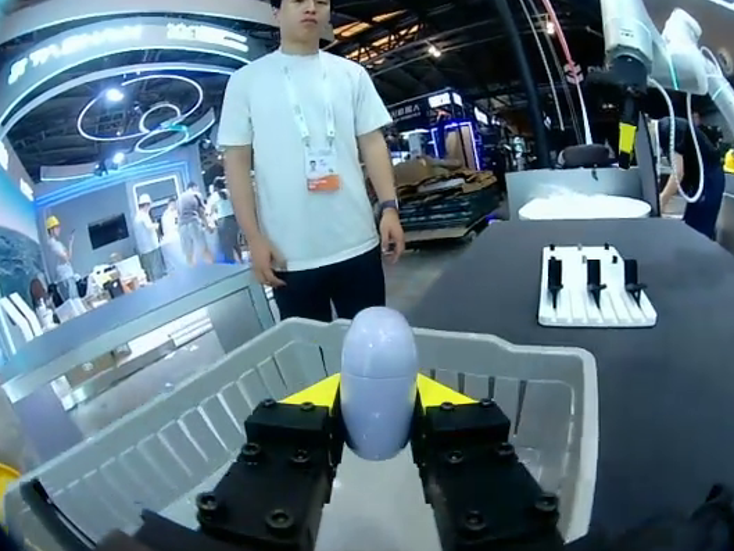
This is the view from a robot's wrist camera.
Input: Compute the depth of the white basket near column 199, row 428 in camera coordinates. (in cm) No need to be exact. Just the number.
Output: 17
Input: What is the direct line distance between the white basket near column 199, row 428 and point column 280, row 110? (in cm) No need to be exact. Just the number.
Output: 68
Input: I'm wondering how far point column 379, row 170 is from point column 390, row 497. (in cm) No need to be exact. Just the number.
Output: 76
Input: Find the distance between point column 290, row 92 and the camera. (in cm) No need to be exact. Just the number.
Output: 60
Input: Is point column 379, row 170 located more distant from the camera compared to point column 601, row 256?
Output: yes
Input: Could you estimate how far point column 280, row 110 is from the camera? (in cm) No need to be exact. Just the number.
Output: 60
